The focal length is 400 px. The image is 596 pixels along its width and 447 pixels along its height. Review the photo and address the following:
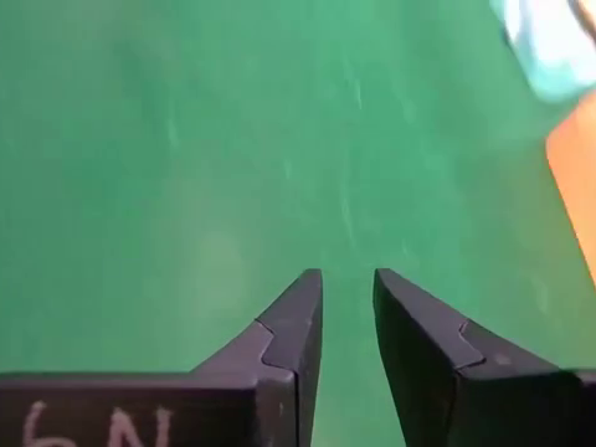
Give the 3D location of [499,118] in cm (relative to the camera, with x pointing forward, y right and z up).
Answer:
(30.2, 15.5, 8.0)

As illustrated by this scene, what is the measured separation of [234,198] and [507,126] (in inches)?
8.37

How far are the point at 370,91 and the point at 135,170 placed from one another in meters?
0.180

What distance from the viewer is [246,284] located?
0.275 meters

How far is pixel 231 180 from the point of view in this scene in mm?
288

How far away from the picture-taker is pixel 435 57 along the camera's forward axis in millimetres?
311

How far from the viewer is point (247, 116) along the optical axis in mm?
298

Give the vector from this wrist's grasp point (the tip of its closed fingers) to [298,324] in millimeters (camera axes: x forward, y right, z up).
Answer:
(-35, -16, 0)

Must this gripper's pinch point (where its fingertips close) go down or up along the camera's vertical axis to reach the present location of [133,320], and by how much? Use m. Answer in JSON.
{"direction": "down", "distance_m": 0.045}

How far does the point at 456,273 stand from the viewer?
0.279 metres

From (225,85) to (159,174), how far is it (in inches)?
3.21

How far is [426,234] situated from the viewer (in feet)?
0.933

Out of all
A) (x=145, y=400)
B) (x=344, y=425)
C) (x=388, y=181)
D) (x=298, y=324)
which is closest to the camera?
(x=145, y=400)

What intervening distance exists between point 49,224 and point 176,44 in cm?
15.7

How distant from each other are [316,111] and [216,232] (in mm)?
114

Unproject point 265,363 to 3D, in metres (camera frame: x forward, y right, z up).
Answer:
(0.061, -0.005, -0.021)

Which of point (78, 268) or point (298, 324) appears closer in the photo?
point (298, 324)

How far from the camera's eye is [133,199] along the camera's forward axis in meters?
0.284

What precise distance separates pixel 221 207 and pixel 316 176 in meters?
0.070

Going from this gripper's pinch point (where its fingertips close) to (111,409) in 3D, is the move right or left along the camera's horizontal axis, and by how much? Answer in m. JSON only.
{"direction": "left", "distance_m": 0.032}

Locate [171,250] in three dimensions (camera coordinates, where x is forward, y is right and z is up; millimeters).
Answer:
(278, -85, -18)

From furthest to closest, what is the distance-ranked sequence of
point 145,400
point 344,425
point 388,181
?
1. point 388,181
2. point 344,425
3. point 145,400

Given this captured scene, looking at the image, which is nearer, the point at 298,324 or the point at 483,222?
the point at 298,324

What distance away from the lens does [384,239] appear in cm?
28.3

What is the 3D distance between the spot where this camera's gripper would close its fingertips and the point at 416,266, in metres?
0.185

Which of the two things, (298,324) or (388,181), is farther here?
(388,181)

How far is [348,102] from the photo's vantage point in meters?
0.302
